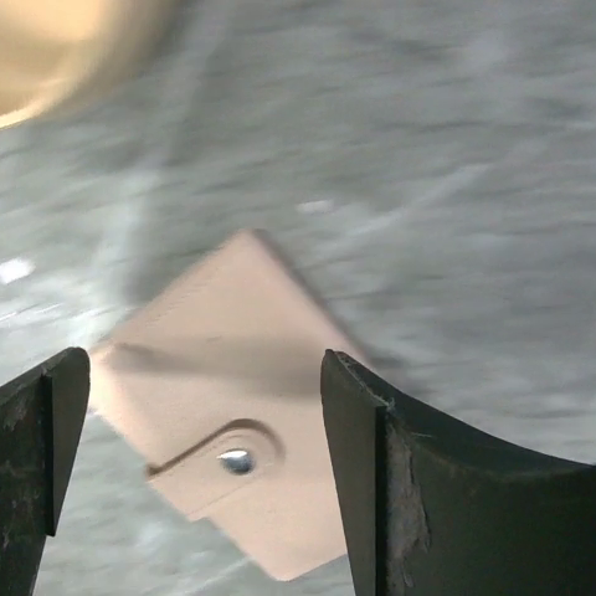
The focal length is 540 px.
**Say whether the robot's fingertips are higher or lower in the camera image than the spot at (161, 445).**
higher

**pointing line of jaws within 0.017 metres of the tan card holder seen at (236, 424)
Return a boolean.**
false

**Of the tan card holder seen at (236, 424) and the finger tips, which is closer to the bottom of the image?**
the tan card holder seen at (236, 424)

